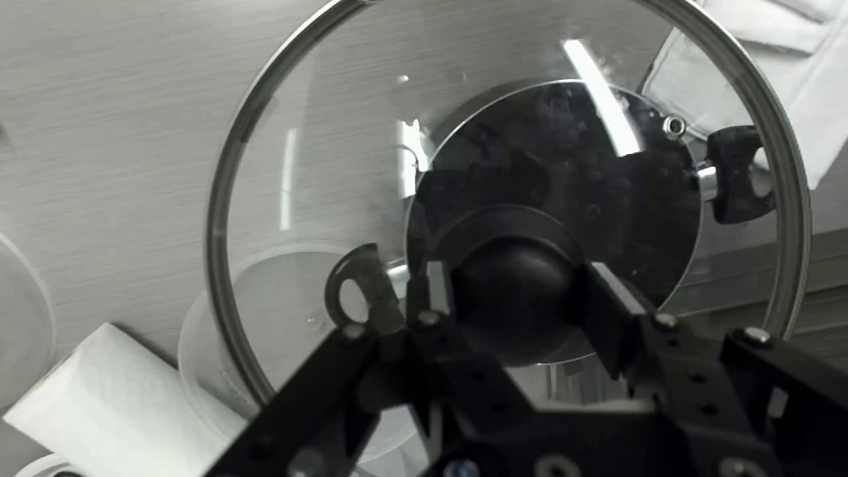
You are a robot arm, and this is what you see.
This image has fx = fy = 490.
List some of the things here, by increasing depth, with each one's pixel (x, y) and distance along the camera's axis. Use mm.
1. white cloth: [768, 23]; 425 mm
2. white paper towel roll: [112, 407]; 442 mm

